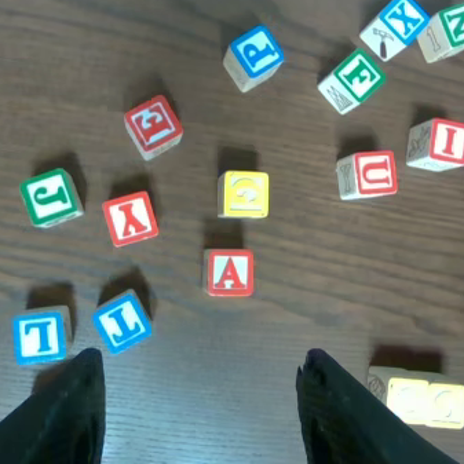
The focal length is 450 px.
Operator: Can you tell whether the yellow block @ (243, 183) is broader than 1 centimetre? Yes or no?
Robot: Yes.
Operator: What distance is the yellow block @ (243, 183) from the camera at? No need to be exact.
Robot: Around 12 inches.
